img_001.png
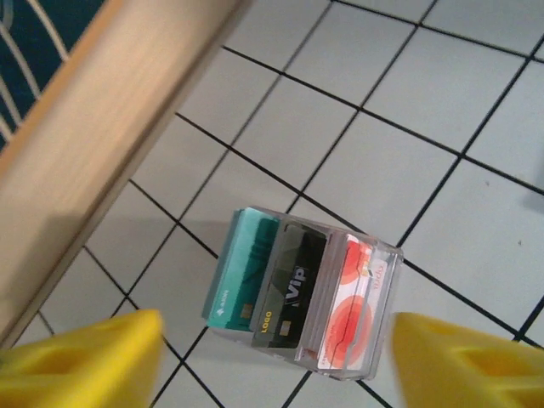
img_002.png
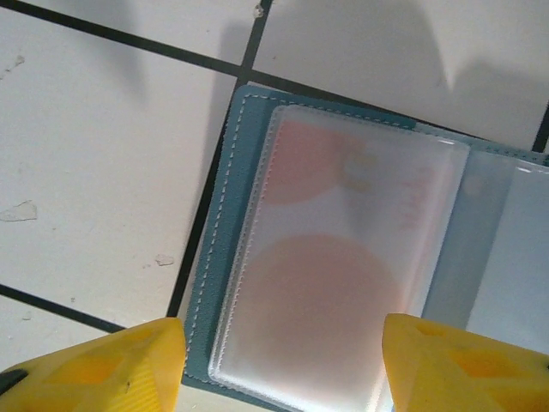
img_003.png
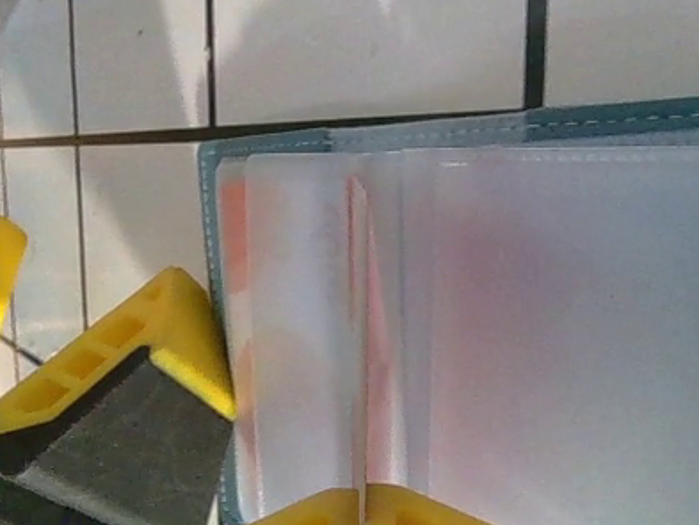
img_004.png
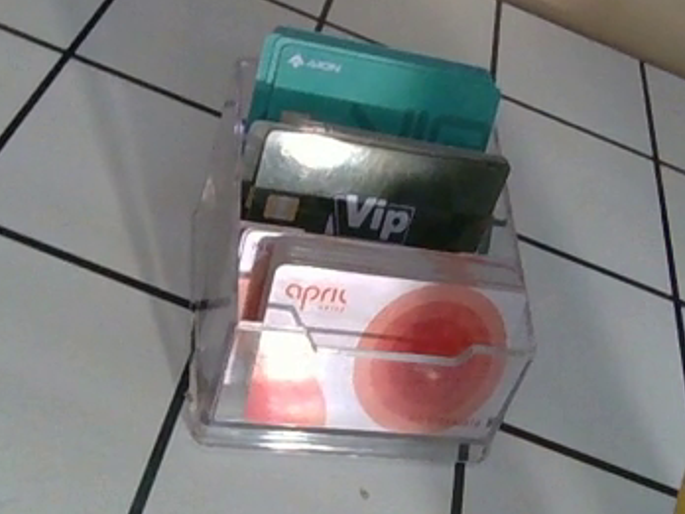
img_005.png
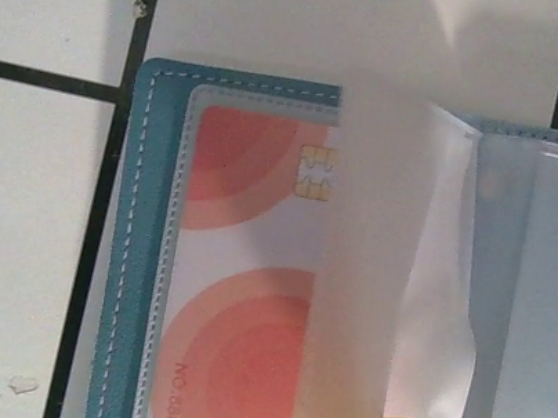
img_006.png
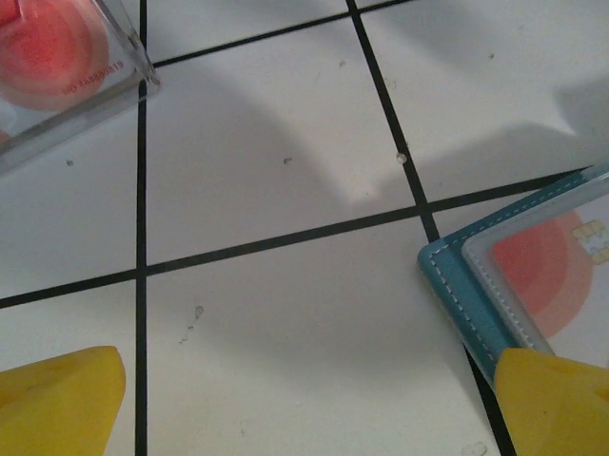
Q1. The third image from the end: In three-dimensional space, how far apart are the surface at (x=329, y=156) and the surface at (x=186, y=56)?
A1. Approx. 136 millimeters.

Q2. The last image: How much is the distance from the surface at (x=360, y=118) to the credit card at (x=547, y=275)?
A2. Approx. 82 millimeters.

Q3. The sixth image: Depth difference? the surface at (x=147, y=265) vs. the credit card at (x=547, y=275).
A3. Approx. 30 millimeters.

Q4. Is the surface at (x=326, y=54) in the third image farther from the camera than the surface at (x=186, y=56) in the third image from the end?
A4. No.

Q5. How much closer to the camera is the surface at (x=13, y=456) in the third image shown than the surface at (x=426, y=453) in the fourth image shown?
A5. 136 millimeters.

